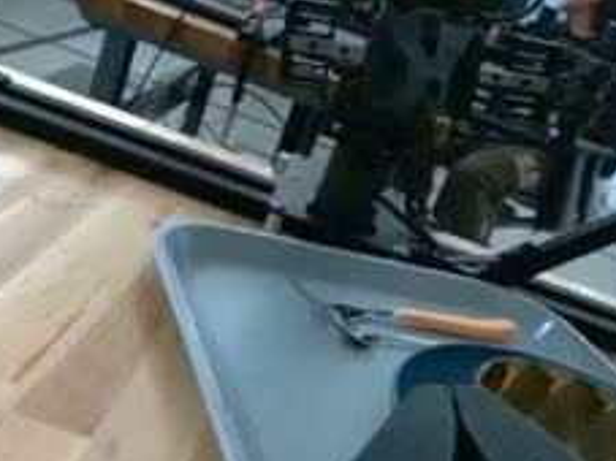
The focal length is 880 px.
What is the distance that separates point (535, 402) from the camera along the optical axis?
447 mm

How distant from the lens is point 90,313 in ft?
1.704

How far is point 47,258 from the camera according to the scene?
0.564m

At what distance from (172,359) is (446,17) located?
11.30 inches

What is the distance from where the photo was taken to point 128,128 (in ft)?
2.727

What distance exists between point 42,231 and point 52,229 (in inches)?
0.43

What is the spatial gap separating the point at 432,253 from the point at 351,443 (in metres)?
0.324

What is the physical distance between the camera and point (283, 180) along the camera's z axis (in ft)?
2.579

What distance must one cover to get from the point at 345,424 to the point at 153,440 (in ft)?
0.390

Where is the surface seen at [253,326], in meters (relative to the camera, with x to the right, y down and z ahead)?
(-0.034, 0.063, 0.570)

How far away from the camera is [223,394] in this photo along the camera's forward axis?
478 mm

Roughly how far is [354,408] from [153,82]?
1.951 m

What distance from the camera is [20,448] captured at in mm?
387

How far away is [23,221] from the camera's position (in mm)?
604

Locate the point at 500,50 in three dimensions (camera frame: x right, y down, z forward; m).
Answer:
(0.134, -0.124, 0.605)

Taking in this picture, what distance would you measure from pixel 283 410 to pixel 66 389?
0.116m

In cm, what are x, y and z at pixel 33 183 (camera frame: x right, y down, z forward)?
(-20.2, -3.4, 67.2)

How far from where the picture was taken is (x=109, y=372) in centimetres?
46.6
